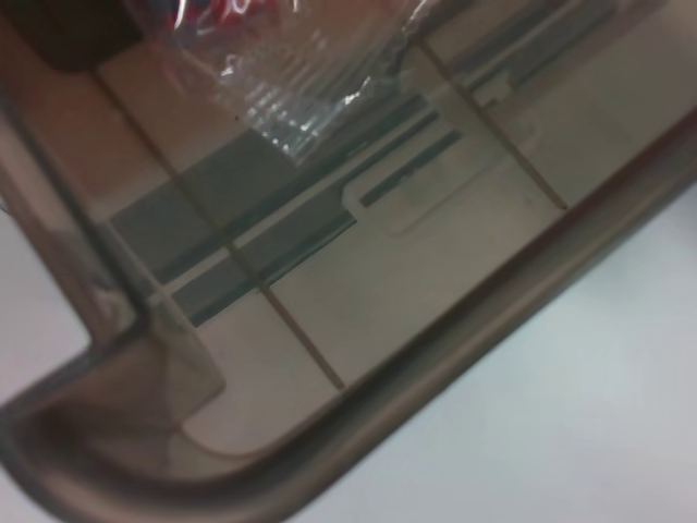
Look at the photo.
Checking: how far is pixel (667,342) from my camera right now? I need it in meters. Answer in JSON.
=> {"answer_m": 0.372}
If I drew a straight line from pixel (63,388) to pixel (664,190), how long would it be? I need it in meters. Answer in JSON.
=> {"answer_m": 0.064}
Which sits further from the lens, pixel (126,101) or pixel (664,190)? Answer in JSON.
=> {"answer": "pixel (126,101)"}
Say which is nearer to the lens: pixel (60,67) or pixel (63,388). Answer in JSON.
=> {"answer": "pixel (63,388)"}
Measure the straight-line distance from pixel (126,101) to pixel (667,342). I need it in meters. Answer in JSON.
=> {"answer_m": 0.326}
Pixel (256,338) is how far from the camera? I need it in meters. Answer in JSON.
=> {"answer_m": 0.147}
